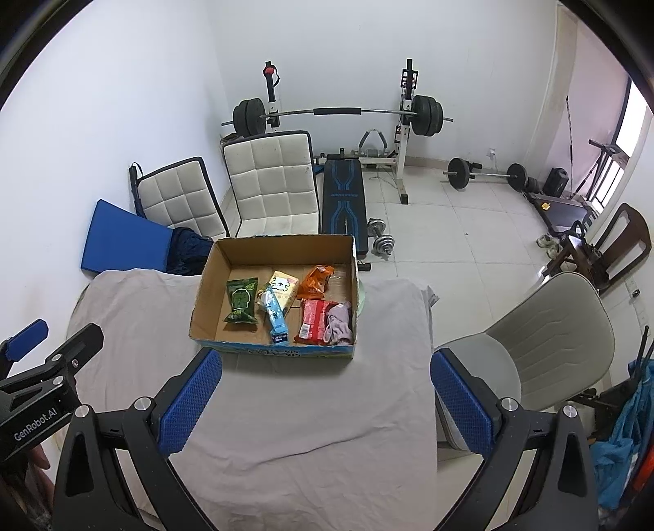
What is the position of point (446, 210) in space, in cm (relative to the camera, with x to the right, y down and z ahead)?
(98.0, -53.0, 182.0)

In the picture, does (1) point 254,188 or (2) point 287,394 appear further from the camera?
(1) point 254,188

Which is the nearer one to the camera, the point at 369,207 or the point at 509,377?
the point at 509,377

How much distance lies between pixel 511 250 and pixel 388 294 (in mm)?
1630

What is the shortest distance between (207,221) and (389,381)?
1082 mm

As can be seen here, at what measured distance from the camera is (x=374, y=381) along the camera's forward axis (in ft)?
1.584

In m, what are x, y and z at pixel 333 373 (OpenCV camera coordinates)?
(0.017, 0.204, 0.498)

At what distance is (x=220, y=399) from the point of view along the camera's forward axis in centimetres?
47.0

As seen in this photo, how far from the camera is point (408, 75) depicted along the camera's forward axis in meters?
1.254

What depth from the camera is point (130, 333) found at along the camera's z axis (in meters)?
0.556

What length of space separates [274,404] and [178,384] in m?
0.449

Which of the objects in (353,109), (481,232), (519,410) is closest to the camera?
(519,410)

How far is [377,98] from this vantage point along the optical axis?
1647mm

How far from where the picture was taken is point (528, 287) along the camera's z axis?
1373mm

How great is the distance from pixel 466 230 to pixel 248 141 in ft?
5.298

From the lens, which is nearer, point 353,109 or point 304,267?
point 304,267

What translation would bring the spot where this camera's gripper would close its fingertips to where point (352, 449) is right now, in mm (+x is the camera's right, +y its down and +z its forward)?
(53, 302, 277)

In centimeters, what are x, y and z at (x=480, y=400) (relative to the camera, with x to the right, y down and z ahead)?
(5.4, 4.4, 6.8)

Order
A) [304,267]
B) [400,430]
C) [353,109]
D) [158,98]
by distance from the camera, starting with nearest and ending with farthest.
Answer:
1. [400,430]
2. [304,267]
3. [158,98]
4. [353,109]

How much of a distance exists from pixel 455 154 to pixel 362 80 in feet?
3.752

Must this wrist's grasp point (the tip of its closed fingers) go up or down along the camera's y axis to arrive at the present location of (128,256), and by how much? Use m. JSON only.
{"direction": "up", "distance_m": 0.119}

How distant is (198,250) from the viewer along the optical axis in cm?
106.6

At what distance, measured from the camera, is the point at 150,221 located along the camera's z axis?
92.9cm

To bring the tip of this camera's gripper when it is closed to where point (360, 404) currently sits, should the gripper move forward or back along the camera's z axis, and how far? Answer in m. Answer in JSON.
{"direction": "forward", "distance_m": 0.328}

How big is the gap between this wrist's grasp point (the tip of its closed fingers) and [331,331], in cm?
37.3

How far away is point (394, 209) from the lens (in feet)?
6.028

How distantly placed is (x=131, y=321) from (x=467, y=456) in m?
1.487
